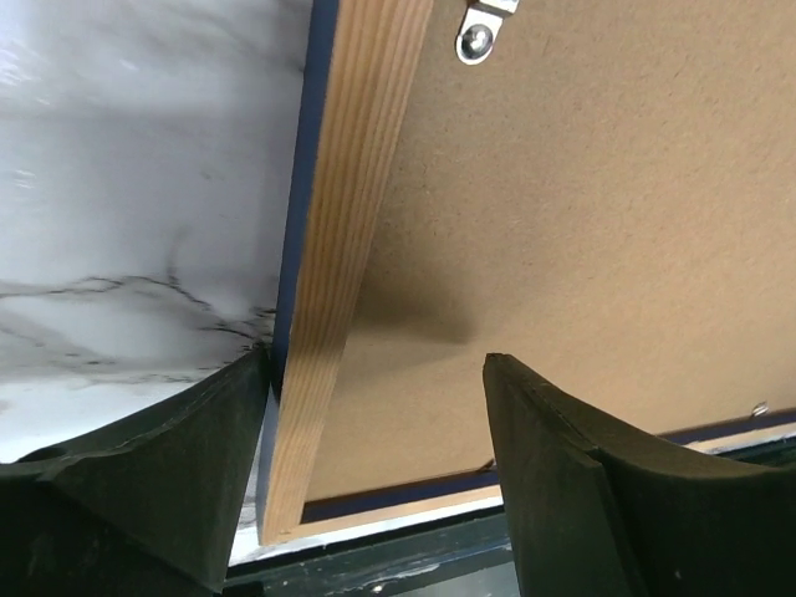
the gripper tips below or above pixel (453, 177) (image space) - Below
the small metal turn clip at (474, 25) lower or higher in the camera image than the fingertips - Higher
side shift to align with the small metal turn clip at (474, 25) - Right: 2 centimetres
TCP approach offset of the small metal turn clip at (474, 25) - 2 centimetres
